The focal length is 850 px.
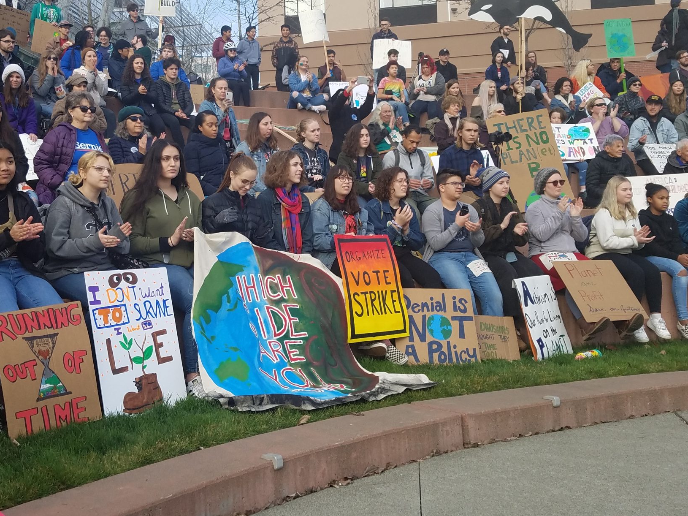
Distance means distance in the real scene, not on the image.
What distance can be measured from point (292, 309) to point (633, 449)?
8.76 feet

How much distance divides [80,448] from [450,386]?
2.96 metres

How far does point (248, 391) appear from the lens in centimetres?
594

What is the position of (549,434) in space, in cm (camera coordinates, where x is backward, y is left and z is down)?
(-625, -144, 124)

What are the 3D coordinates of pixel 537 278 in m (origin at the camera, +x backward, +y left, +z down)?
(-8.36, -1.85, 0.18)

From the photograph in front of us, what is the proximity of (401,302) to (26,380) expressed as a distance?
3.52m

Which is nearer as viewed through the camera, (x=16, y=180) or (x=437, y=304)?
(x=16, y=180)

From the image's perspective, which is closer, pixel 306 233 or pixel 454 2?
pixel 306 233

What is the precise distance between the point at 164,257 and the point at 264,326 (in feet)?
3.47

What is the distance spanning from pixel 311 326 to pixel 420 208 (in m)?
3.74

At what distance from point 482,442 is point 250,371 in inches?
65.6

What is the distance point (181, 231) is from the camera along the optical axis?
6772 mm

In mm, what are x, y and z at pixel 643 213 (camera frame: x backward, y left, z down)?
(-9658, -3292, -502)

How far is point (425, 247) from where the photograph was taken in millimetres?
8606

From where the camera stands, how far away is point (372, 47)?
62.9 ft

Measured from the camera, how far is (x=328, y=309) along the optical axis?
7.22 meters

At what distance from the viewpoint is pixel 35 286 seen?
5686mm

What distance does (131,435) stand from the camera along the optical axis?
4.93 m

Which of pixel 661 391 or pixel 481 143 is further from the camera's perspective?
pixel 481 143

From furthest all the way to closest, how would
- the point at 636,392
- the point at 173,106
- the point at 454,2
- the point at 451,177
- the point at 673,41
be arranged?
the point at 454,2 → the point at 673,41 → the point at 173,106 → the point at 451,177 → the point at 636,392

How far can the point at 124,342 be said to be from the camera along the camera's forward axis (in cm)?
582

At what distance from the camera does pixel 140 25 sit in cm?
1894

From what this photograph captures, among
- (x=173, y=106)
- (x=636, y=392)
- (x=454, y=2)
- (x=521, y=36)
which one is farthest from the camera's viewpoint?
(x=454, y=2)
